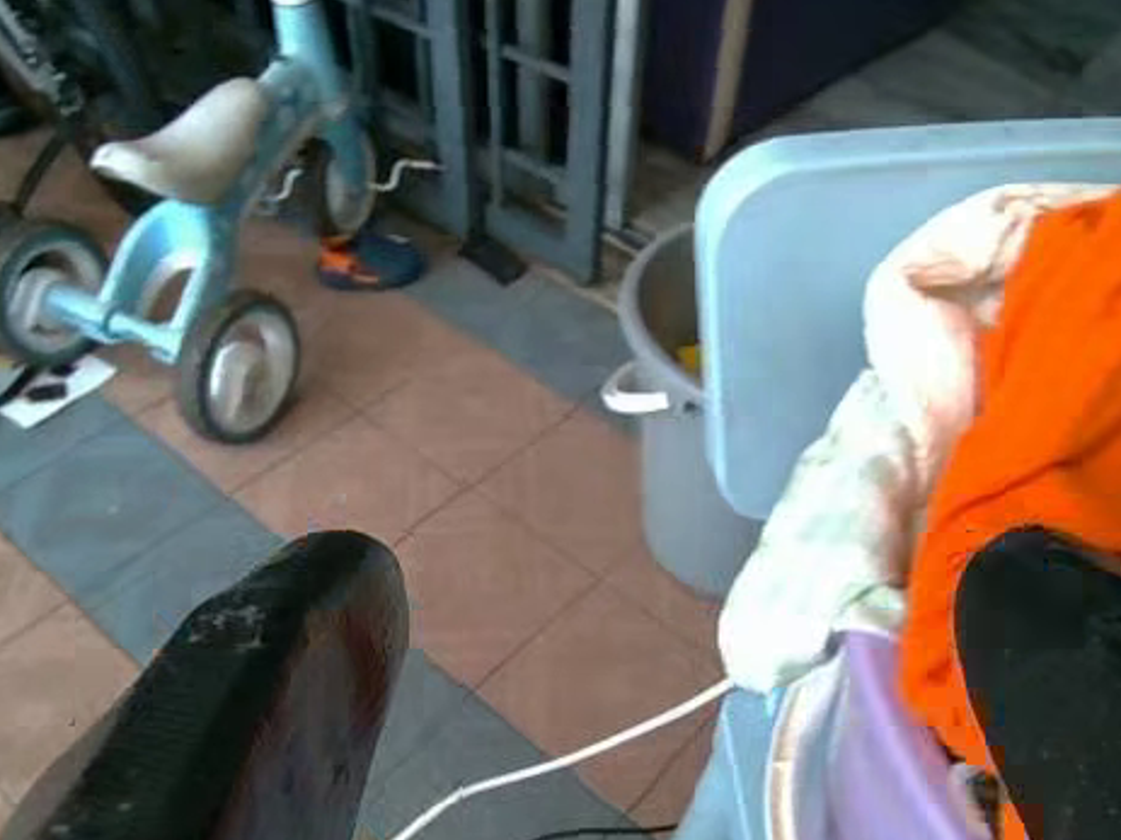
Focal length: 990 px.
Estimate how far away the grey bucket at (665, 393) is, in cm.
98.7
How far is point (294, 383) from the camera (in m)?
1.133
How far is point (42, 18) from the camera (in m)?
1.228
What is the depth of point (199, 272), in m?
1.105
